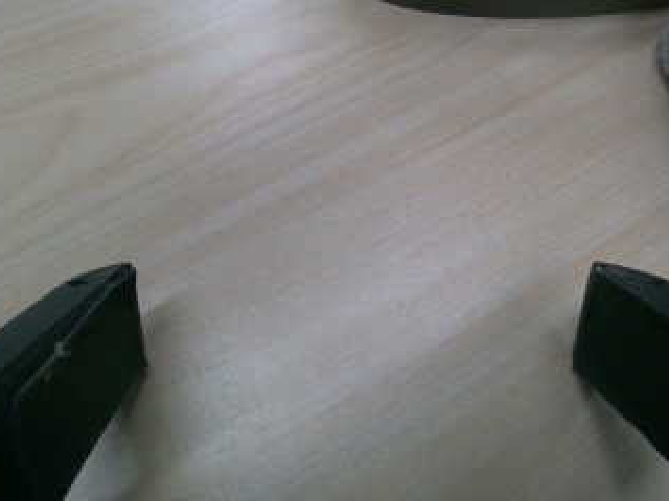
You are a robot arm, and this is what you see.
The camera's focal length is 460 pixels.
**Question:** Range to the spot at pixel x=362, y=107 in cm? Round it. Digits only.
**Answer:** 13

**Question:** Which one is deeper in the image, the spot at pixel x=323, y=347 or the spot at pixel x=486, y=128?
**Answer:** spot at pixel x=486, y=128

**Question:** What's the z-distance of the spot at pixel x=316, y=362 from the camera in cm? Round it. Digits only.
**Answer:** 10

**Question:** What distance separates the spot at pixel x=358, y=207 from the spot at pixel x=486, y=128 in cm? Round it. Digits only.
**Answer:** 5

**Question:** If I'm looking through this camera, how far away is the spot at pixel x=86, y=138 in cm? Round it. Digits only.
**Answer:** 12

**Question:** Tell me how far it is between the spot at pixel x=86, y=138 and the spot at pixel x=475, y=339. (in cm) Round it. Digits only.
**Answer:** 11

**Question:** Report the depth value at the spot at pixel x=358, y=207. (in cm) Round it. Digits only.
**Answer:** 11

